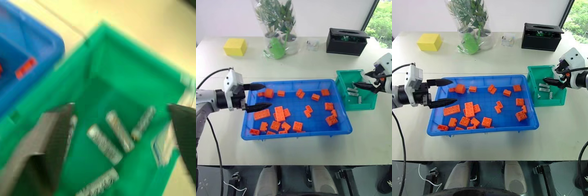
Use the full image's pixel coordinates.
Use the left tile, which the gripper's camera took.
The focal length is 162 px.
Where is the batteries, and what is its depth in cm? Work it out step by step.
Pixel: (104, 143)
Opposite edges: (89, 127), (119, 161)
Size in the image = sqrt((119 - 89)**2 + (161 - 127)**2) = 45 px
Actual size ~ 5.3 cm
Distance from the camera = focal length * actual size / size in the image = 162 * 5.3 / 45 = 19.1 cm
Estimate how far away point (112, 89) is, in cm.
22.8
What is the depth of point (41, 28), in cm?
18.8
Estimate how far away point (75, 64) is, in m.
0.152
